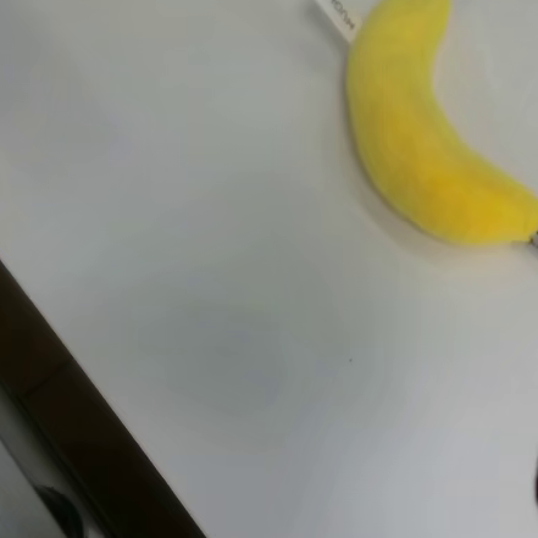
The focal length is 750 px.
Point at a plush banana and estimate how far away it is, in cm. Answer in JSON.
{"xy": [426, 172], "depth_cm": 33.4}
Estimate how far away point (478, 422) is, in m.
0.335
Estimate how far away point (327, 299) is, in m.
0.359
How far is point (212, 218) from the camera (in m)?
0.380
